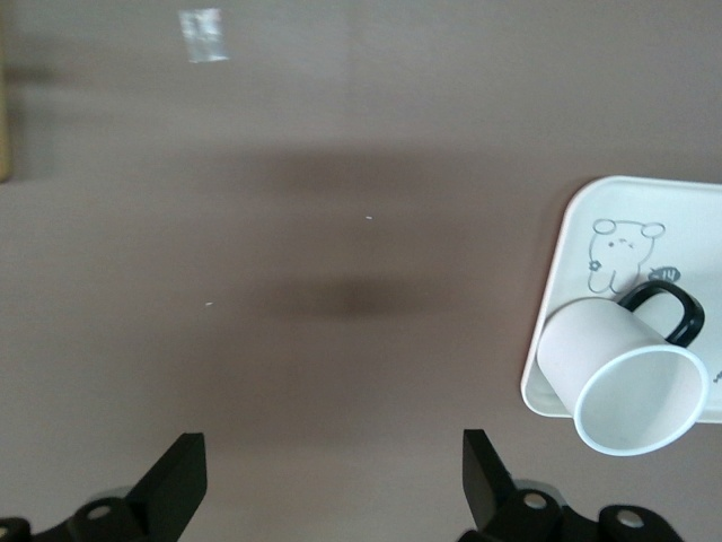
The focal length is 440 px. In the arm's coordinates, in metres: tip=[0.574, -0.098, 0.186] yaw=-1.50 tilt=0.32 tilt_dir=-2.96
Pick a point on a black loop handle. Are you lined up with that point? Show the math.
Black loop handle: pixel (688, 330)
Spot straight below the gripper: (341, 258)
Error right in the picture ≈ 0.235 m
Error up in the picture ≈ -0.033 m
Picture right, in the arm's axes = (cos(yaw), sin(yaw)) = (cos(-1.50), sin(-1.50)) = (0.071, -0.997)
Picture up, in the arm's axes = (-sin(yaw), cos(yaw)) = (0.997, 0.071)
Move = error right × picture right + error up × picture up = 0.235 × (0.071, -0.997) + (-0.033) × (0.997, 0.071) = (-0.016, -0.237) m
New position = tip + move = (0.574, -0.098) + (-0.016, -0.237) = (0.558, -0.335) m
Length of the move = √((-0.016)² + (-0.237)²) = 0.238 m
Lined up (within 0.02 m)? 0.238 ≥ 0.02, so no
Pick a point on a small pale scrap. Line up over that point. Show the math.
Small pale scrap: pixel (199, 23)
Spot straight below the gripper: (341, 258)
Error right in the picture ≈ -0.085 m
Error up in the picture ≈ 0.163 m
Picture right, in the arm's axes = (cos(yaw), sin(yaw)) = (cos(-1.50), sin(-1.50)) = (0.071, -0.997)
Picture up, in the arm's axes = (-sin(yaw), cos(yaw)) = (0.997, 0.071)
Move = error right × picture right + error up × picture up = -0.085 × (0.071, -0.997) + 0.163 × (0.997, 0.071) = (0.156, 0.096) m
New position = tip + move = (0.574, -0.098) + (0.156, 0.096) = (0.730, -0.002) m
Length of the move = √(0.156² + 0.096²) = 0.183 m
Lined up already (within 0.02 m)? 0.183 ≥ 0.02, so no
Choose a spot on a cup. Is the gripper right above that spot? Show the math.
Cup: pixel (633, 388)
Spot straight below the gripper: (341, 258)
Error right in the picture ≈ 0.241 m
Error up in the picture ≈ -0.115 m
Picture right, in the arm's axes = (cos(yaw), sin(yaw)) = (cos(-1.50), sin(-1.50)) = (0.071, -0.997)
Picture up, in the arm's axes = (-sin(yaw), cos(yaw)) = (0.997, 0.071)
Move = error right × picture right + error up × picture up = 0.241 × (0.071, -0.997) + (-0.115) × (0.997, 0.071) = (-0.098, -0.248) m
New position = tip + move = (0.574, -0.098) + (-0.098, -0.248) = (0.476, -0.346) m
Length of the move = √((-0.098)² + (-0.248)²) = 0.267 m
Lined up (within 0.02 m)? 0.267 ≥ 0.02, so no
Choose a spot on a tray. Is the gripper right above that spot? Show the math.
Tray: pixel (633, 230)
Spot straight below the gripper: (341, 258)
Error right in the picture ≈ 0.232 m
Error up in the picture ≈ 0.015 m
Picture right, in the arm's axes = (cos(yaw), sin(yaw)) = (cos(-1.50), sin(-1.50)) = (0.071, -0.997)
Picture up, in the arm's axes = (-sin(yaw), cos(yaw)) = (0.997, 0.071)
Move = error right × picture right + error up × picture up = 0.232 × (0.071, -0.997) + 0.015 × (0.997, 0.071) = (0.031, -0.230) m
New position = tip + move = (0.574, -0.098) + (0.031, -0.230) = (0.605, -0.328) m
Length of the move = √(0.031² + (-0.230)²) = 0.232 m
Lined up (within 0.02 m)? 0.232 ≥ 0.02, so no
